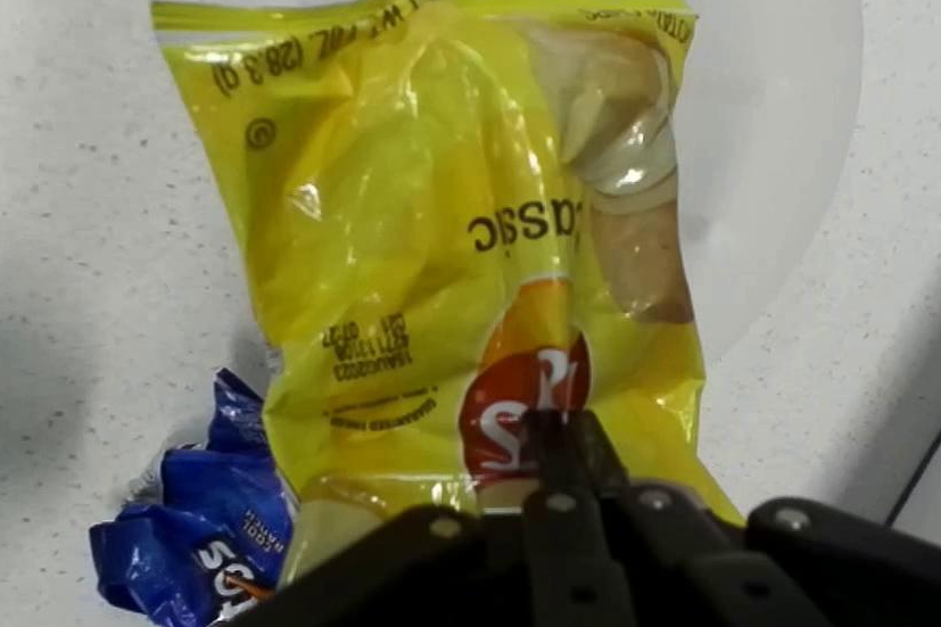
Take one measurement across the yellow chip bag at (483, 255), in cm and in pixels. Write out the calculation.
Physical size ≈ 8.6 cm
Opposite edges: (250, 287), (676, 230)
Size in the image = √((676 − 250)² + (287 − 230)²) = 430 px
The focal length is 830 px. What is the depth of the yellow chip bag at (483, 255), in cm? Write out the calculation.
Depth = focal length × physical size ÷ size in the image = 830 × 8.6 ÷ 430 = 16.6 cm
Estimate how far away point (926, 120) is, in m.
0.413
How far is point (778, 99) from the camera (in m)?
0.375
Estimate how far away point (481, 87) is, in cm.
15.1
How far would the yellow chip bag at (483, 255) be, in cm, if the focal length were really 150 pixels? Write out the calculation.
Depth = focal length × physical size ÷ size in the image = 150 × 8.6 ÷ 430 = 3.0 cm
